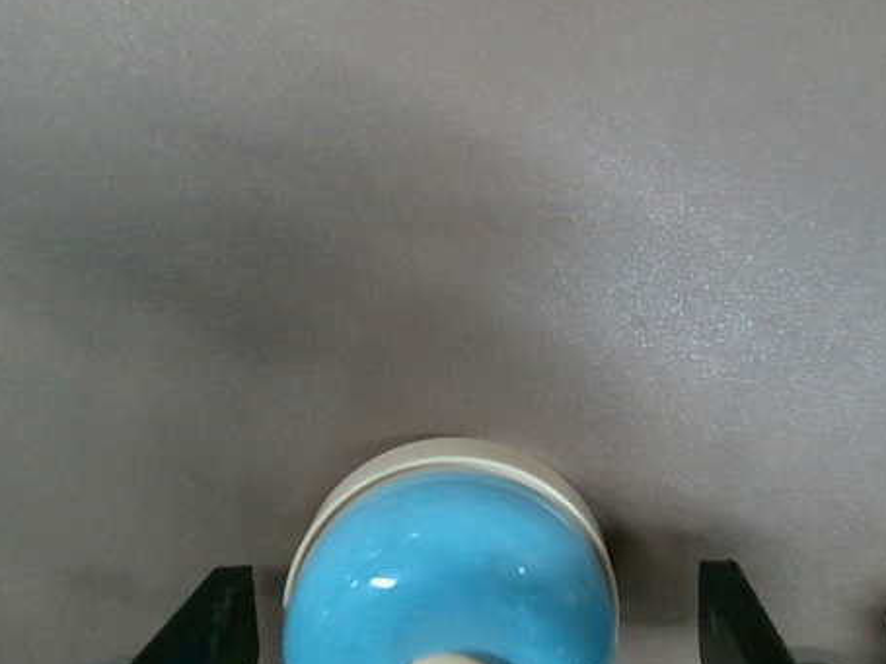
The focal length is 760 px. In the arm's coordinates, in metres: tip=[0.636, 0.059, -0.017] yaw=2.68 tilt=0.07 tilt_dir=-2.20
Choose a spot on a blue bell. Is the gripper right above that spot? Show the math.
Blue bell: at (448, 610)
Spot straight below the gripper: (476, 577)
Gap right in the picture ≈ -0.002 m
Gap up in the picture ≈ 0.015 m (measured parallel to the ground, though from here the point appears below the landing spot)
Picture right, in the arm's axes = (cos(yaw), sin(yaw)) = (cos(2.68), sin(2.68)) = (-0.895, 0.445)
Picture up, in the arm's axes = (-sin(yaw), cos(yaw)) = (-0.445, -0.895)
Move = gap right × picture right + gap up × picture up = -0.002 × (-0.895, 0.445) + 0.015 × (-0.445, -0.895) = (-0.005, -0.014) m
Goal = tip + move = (0.636, 0.059) + (-0.005, -0.014) = (0.631, 0.045) m
Length of the move = √((-0.005)² + (-0.014)²) = 0.015 m
Lined up (within 0.02 m)? 0.015 < 0.02, so yes
